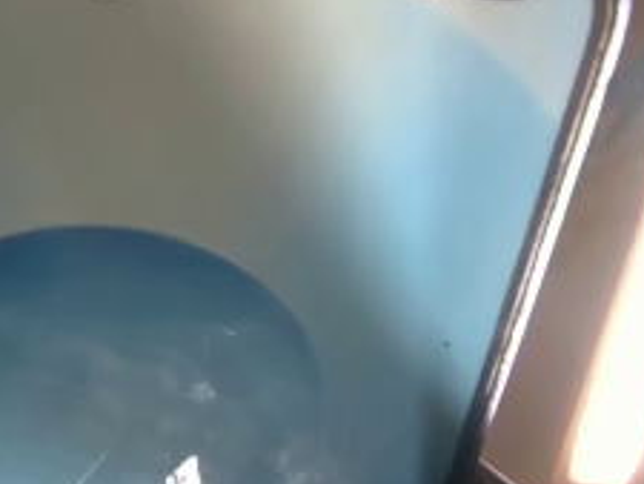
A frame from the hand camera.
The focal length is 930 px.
Tell me the distance from the viewpoint to pixel (344,479). Answer in metres.
=> Roughly 0.092 m
Could you check if pixel (78,264) is closer to the camera than 0.048 m? Write 1 for yes and 0 for no.
=> 0
Compute the norm of the vector from pixel (72,161) to pixel (78,264). Answer in metres.
=> Roughly 0.009 m
Find the distance between pixel (465,216) and the camera. Answer in metres.
=> Roughly 0.079 m
How far back from the lens is pixel (402,87)? Answer in metres.
=> Roughly 0.073 m
is the camera less than 0.04 m away from pixel (130,262)
Write 1 for yes and 0 for no.
=> 0
